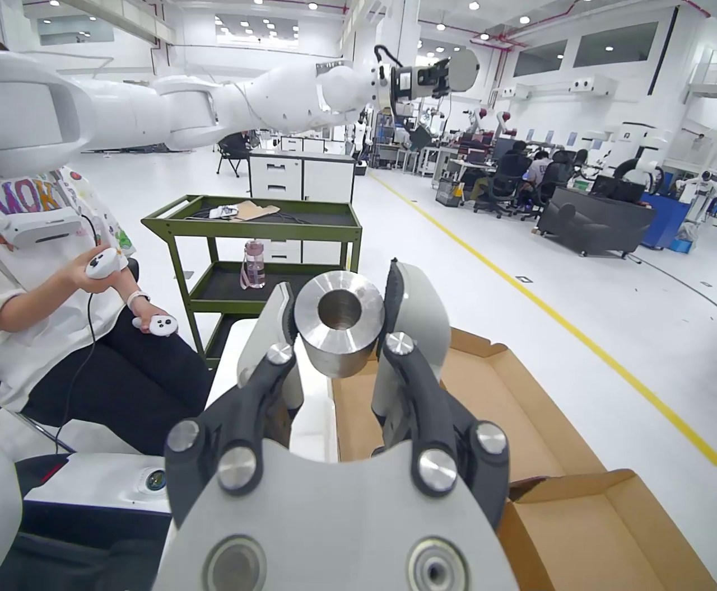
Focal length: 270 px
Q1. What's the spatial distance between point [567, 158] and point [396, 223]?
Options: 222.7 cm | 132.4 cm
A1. 222.7 cm

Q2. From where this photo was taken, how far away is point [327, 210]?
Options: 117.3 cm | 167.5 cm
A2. 117.3 cm

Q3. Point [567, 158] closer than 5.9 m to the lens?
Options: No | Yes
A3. Yes

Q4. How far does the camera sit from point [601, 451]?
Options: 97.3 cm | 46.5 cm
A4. 97.3 cm

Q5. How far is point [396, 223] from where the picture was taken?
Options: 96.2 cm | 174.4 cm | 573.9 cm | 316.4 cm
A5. 316.4 cm

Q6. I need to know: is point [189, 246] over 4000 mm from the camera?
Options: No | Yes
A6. No

